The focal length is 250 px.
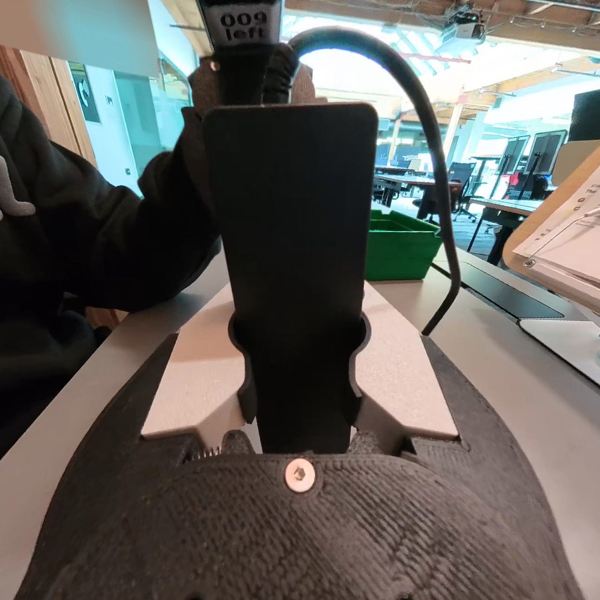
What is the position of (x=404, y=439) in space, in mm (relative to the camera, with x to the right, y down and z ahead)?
(26, 35, 62)

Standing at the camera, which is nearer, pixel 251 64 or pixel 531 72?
pixel 251 64

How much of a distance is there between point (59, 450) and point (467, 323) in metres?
0.489

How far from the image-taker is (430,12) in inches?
160.29

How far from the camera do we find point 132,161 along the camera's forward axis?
4585mm

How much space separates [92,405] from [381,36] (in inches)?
275.41

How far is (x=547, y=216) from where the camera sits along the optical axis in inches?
13.47

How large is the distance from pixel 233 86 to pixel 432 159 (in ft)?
0.422

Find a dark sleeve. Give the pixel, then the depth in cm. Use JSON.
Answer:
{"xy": [97, 227], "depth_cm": 28.9}

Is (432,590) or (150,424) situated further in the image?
(150,424)

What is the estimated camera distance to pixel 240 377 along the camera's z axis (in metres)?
0.074

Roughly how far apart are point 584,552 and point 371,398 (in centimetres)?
22.7

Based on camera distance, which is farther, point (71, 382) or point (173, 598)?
point (71, 382)

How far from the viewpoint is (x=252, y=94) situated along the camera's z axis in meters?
0.149

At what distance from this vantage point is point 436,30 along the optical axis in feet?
13.635

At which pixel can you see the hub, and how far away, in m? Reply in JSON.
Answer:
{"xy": [292, 211], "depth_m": 0.073}

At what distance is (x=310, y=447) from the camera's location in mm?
120

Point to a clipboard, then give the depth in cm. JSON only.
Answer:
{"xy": [568, 233], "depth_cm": 30.8}

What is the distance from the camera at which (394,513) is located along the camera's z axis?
0.045m

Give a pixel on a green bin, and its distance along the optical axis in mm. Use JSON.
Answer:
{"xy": [399, 250], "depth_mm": 465}

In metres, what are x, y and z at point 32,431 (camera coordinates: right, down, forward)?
(-0.216, 0.106, 0.203)
